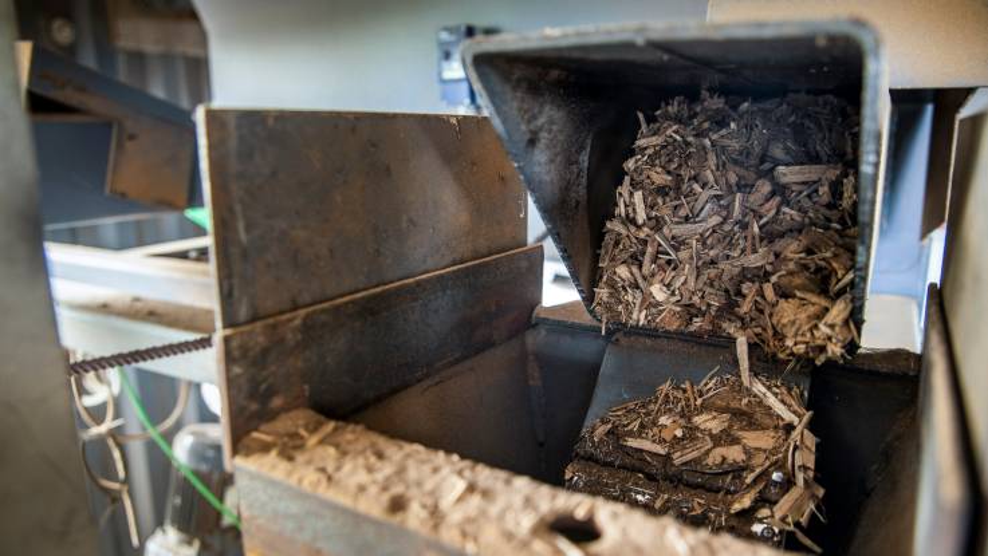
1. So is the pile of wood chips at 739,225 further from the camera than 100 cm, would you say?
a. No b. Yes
a
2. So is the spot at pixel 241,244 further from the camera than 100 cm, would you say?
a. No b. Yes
a
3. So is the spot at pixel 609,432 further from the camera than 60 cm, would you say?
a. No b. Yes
b
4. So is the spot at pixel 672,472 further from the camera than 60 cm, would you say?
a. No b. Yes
b
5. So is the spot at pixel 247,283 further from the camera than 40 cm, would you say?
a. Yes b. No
a
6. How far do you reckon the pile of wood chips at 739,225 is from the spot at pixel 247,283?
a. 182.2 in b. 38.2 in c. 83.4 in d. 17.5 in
d
